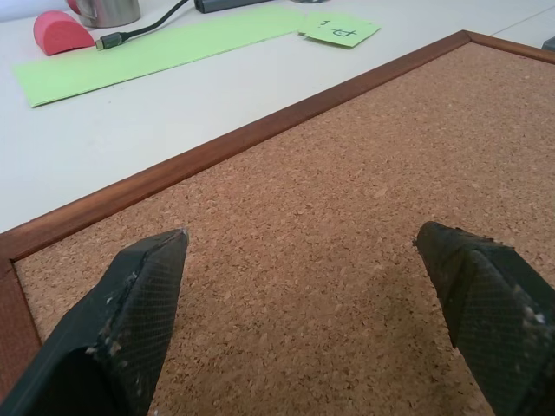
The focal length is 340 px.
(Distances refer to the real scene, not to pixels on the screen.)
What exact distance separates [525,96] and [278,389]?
0.783 feet

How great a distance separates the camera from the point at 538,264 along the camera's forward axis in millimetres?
127

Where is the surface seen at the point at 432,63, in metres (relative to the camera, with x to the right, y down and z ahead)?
(0.121, -0.114, 0.263)

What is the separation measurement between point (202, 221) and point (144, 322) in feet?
0.27

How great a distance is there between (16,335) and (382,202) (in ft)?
0.48

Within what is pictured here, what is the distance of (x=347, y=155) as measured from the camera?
0.18 meters

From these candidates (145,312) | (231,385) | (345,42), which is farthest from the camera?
(345,42)

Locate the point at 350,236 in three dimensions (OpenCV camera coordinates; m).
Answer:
(0.030, 0.011, 0.140)

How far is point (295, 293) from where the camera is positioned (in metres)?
0.12

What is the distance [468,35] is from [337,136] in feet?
0.67

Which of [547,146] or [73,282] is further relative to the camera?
[547,146]

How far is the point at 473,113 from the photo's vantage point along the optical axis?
0.21 m

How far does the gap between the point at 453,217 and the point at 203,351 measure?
0.11m

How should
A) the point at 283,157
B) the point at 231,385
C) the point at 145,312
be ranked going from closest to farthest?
the point at 145,312 → the point at 231,385 → the point at 283,157

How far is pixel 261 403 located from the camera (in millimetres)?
97

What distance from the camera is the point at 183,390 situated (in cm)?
10.0

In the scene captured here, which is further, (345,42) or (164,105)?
(345,42)

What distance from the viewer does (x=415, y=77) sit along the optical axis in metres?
0.24

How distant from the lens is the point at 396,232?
140mm

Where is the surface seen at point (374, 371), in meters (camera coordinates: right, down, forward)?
(0.029, 0.048, 0.102)

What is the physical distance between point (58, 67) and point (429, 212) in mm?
336

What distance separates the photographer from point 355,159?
0.579ft

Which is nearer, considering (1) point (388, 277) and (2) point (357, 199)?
(1) point (388, 277)
